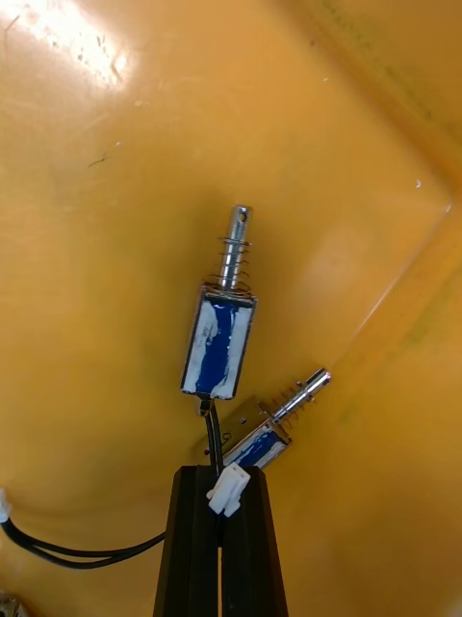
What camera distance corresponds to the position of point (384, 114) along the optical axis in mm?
106

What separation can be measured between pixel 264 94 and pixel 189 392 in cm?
8.3

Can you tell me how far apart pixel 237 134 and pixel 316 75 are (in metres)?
0.03

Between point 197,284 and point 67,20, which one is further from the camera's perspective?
point 197,284

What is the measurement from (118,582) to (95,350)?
0.315 ft

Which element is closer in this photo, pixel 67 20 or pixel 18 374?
pixel 67 20

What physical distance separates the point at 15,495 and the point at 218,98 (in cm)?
13.1

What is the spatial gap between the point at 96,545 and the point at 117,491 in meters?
0.02

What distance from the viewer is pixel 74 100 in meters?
0.09

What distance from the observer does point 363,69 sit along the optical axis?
96mm

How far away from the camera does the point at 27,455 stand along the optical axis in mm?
114

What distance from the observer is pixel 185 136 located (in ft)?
0.32

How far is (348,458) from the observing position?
0.12 metres

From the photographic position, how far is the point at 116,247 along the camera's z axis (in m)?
0.10

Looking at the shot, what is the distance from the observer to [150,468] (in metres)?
0.13

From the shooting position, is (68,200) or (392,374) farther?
(392,374)

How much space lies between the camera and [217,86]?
9.6 centimetres

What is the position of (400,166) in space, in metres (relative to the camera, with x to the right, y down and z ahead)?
(0.054, -0.040, 0.114)

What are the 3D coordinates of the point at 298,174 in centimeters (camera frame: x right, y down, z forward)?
(2.2, -3.5, 10.8)

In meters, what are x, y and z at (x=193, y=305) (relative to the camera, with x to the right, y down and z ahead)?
(-0.008, 0.002, 0.112)

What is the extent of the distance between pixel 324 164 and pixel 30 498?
0.14 m
